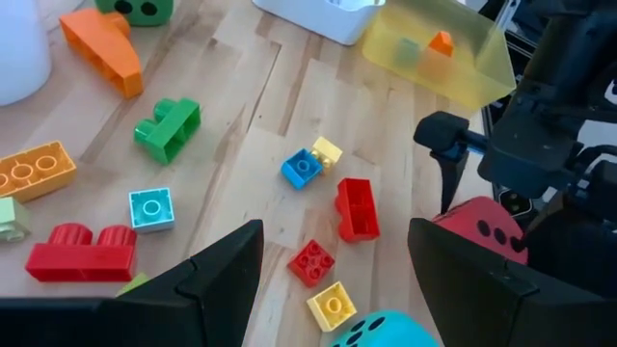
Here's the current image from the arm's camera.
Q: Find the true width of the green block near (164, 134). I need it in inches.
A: Approximately 1.7 inches.
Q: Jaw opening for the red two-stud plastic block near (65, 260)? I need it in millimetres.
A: Approximately 42 millimetres.
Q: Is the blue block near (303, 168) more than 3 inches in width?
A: No.
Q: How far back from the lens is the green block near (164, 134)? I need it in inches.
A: Approximately 11.4 inches.
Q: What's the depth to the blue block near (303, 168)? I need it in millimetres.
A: Approximately 349 millimetres.
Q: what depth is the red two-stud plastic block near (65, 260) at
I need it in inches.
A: Approximately 8.6 inches.
